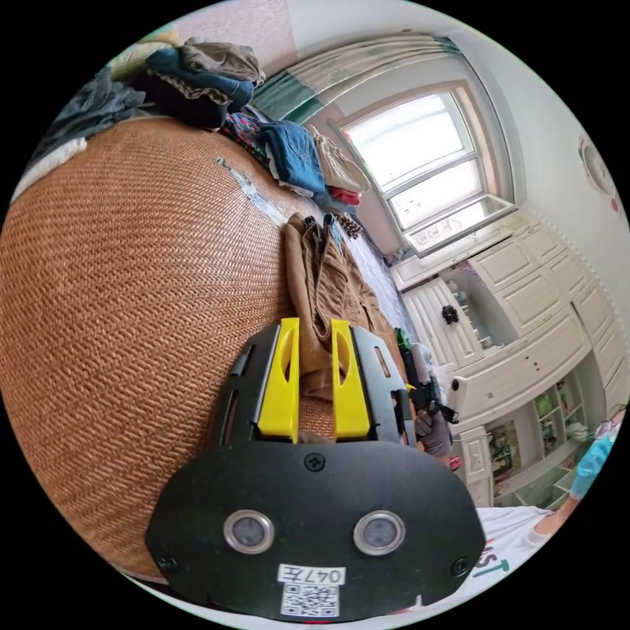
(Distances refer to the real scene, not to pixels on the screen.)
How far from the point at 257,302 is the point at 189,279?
89mm

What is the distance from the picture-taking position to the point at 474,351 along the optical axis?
157.0 centimetres

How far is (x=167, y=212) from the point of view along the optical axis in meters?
0.137

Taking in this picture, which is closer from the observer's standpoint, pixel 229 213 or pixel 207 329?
pixel 207 329

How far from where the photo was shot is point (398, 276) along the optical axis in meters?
2.660

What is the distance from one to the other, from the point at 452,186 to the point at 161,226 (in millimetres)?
3798

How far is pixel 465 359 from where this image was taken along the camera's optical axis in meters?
1.597

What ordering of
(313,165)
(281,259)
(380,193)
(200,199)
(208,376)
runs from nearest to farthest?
(208,376)
(200,199)
(281,259)
(313,165)
(380,193)

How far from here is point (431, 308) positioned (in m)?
2.146

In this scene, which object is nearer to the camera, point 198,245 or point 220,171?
point 198,245

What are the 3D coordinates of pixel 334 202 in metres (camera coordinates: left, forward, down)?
(-0.091, 0.826, -0.599)

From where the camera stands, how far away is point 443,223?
240.2cm

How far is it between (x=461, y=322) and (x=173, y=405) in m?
2.500

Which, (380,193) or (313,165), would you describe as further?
(380,193)

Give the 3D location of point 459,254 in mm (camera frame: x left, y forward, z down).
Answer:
(-2016, 2053, -934)

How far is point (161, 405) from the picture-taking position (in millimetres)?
89

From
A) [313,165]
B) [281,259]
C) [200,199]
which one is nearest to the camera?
[200,199]

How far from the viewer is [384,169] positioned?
213.9cm

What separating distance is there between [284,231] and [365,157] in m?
2.809

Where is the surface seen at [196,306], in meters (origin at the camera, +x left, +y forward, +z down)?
(0.106, 0.143, -0.013)

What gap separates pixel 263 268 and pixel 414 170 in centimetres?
335.9

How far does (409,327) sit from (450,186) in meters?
2.550

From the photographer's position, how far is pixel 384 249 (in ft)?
9.442
